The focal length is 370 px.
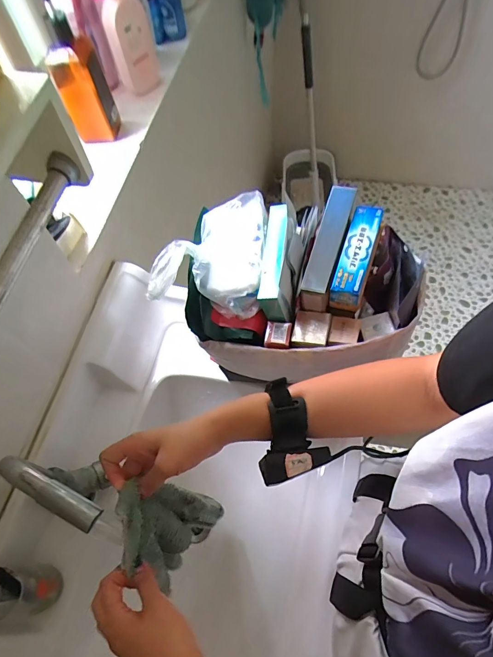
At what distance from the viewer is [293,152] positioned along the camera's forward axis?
1.905 metres

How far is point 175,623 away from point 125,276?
0.549 metres

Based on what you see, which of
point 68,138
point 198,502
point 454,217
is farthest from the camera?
point 454,217

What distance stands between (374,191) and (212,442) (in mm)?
2041

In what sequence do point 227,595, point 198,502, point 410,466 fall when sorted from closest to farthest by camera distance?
point 410,466, point 198,502, point 227,595

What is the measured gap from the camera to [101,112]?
2.386ft

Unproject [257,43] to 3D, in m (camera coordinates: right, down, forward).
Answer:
(0.029, -0.858, 1.390)

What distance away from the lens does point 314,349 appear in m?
0.437

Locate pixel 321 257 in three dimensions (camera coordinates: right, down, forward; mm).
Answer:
(83, -70, 440)

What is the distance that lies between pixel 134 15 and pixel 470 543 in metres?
0.929

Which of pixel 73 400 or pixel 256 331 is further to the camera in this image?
pixel 73 400

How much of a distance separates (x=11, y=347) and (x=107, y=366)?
0.149m

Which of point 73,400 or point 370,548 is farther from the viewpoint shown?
point 73,400

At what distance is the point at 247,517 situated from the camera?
589 millimetres

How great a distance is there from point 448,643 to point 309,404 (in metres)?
0.210

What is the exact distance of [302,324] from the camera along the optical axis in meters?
0.454

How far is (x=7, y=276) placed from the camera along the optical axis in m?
0.340

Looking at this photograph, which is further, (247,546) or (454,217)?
(454,217)

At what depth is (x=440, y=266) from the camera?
1.820 meters

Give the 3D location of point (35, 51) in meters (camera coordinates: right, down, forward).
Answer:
(-0.372, -0.462, 0.754)

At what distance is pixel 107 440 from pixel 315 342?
0.403 m

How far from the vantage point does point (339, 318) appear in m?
0.452

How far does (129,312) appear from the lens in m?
0.663
